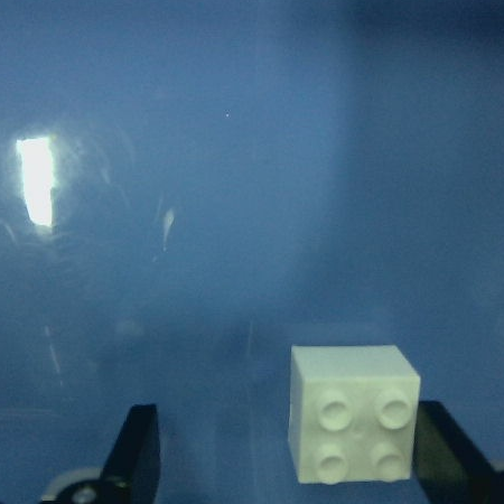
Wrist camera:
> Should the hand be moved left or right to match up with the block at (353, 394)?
Right
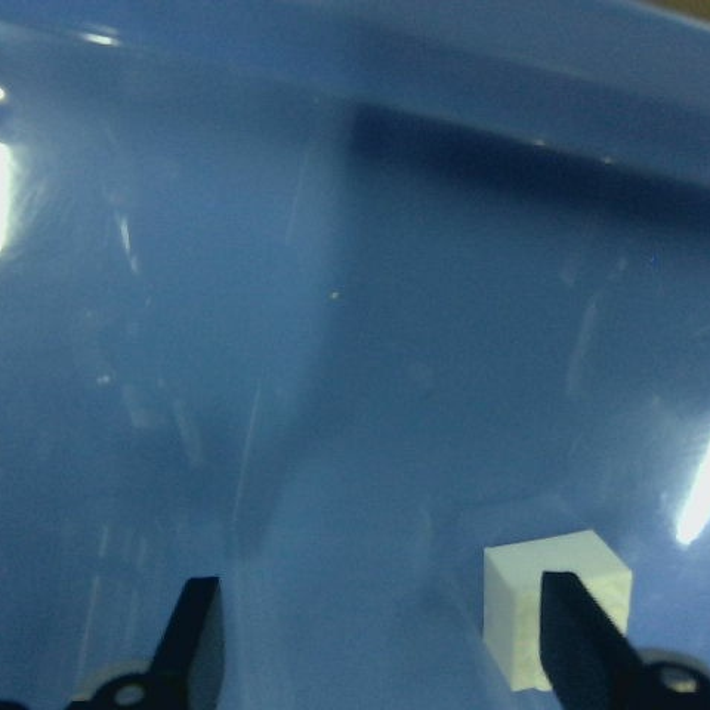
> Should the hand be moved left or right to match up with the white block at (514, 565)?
Right
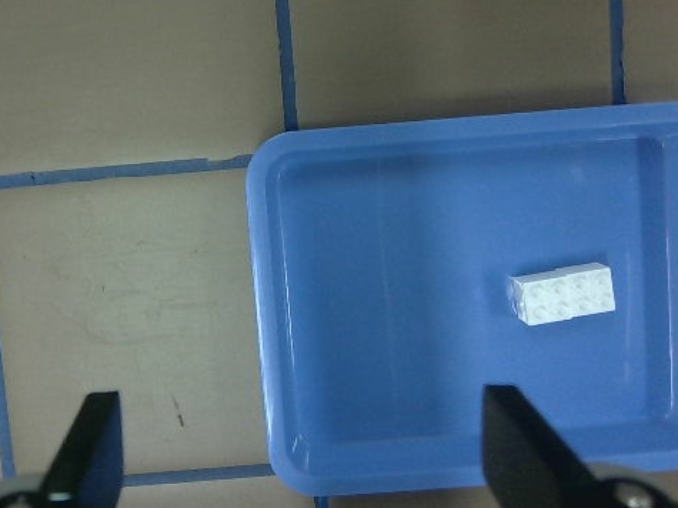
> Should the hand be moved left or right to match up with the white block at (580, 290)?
Right
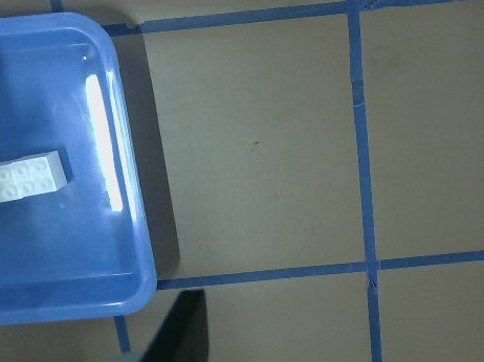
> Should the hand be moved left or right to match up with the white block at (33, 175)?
Left
